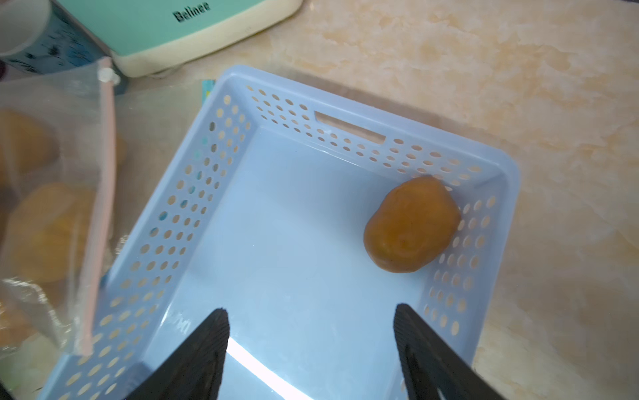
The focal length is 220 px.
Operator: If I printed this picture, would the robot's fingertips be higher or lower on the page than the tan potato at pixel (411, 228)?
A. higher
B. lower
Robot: B
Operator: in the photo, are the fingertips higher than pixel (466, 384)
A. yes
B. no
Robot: A
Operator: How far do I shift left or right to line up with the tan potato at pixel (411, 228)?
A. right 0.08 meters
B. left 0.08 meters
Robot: A
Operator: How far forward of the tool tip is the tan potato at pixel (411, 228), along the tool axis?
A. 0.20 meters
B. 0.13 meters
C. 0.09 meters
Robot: C
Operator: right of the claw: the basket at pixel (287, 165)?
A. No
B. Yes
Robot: A
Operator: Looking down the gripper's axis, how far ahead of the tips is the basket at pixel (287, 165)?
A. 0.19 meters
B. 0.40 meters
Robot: A
